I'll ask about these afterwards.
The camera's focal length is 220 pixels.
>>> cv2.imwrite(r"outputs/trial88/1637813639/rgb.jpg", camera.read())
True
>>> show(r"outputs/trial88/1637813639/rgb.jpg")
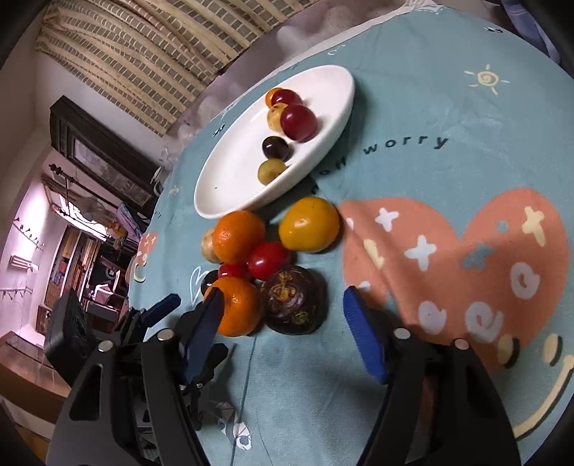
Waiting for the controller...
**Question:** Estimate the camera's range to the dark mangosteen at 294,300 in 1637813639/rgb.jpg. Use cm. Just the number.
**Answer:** 12.5

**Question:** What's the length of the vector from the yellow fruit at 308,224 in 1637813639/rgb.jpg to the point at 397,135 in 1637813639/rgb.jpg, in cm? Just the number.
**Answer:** 10.7

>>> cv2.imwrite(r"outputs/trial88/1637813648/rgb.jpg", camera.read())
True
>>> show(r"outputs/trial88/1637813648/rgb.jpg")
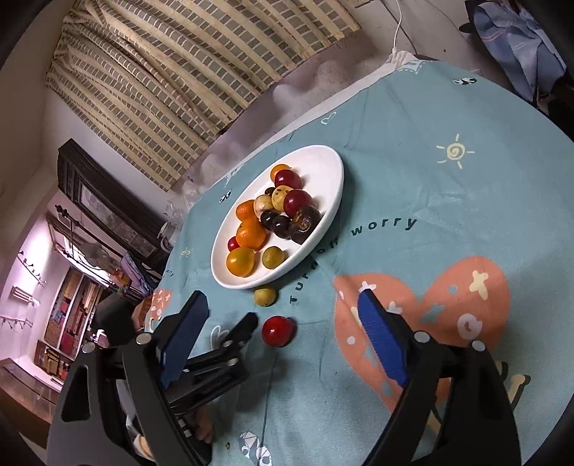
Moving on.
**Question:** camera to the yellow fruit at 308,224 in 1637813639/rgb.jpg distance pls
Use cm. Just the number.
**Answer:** 13.8

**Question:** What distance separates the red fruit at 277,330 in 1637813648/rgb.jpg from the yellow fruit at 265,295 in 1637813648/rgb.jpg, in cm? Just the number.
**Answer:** 5.6

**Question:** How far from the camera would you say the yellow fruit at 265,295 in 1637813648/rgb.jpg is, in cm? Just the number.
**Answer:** 24.5

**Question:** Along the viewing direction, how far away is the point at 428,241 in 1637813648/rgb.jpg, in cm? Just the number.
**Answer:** 15.4

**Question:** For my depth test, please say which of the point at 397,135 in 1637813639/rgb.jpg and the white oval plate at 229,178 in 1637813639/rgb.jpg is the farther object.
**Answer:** white oval plate at 229,178 in 1637813639/rgb.jpg

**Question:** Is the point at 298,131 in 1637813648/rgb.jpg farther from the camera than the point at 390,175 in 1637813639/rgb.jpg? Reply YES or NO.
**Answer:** YES

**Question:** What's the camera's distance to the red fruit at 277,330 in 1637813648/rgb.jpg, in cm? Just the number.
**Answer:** 19.6

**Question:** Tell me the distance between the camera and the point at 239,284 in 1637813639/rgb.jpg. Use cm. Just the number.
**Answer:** 15.2

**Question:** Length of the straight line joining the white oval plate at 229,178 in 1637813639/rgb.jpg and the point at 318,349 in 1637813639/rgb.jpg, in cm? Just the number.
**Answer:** 25.9

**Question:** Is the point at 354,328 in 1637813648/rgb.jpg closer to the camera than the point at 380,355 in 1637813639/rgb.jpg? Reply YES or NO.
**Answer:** NO

